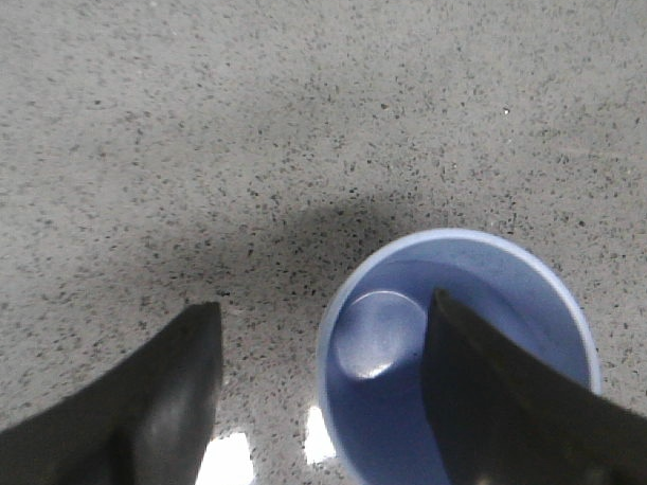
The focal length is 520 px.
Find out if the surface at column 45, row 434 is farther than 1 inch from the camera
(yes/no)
Yes
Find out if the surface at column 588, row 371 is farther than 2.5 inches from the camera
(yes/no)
Yes
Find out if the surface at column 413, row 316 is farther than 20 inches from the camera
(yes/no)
No
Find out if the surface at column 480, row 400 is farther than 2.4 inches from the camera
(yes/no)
Yes
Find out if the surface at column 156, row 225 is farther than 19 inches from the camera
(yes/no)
No
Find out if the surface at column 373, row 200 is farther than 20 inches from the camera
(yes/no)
No
